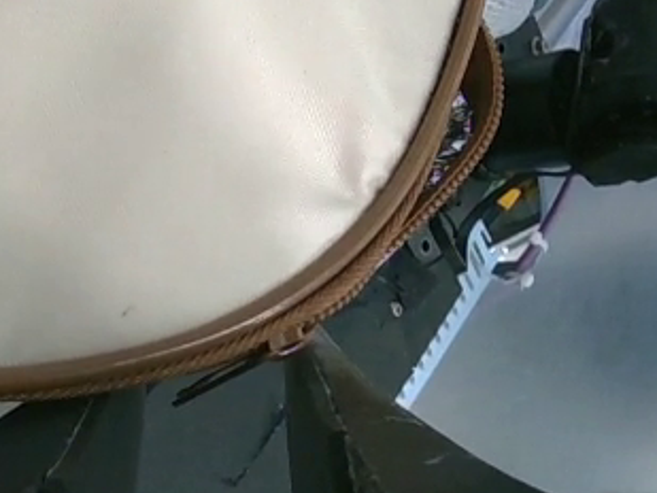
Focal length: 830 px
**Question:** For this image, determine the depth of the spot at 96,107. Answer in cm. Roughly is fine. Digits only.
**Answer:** 10

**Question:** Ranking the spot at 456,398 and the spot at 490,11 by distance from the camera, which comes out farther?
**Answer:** spot at 456,398

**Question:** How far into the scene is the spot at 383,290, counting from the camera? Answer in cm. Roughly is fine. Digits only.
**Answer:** 43

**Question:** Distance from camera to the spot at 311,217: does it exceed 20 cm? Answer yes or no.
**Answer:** No.

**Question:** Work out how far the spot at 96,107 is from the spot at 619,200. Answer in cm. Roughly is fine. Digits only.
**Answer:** 61

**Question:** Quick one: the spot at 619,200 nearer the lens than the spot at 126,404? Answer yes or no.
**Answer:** No.

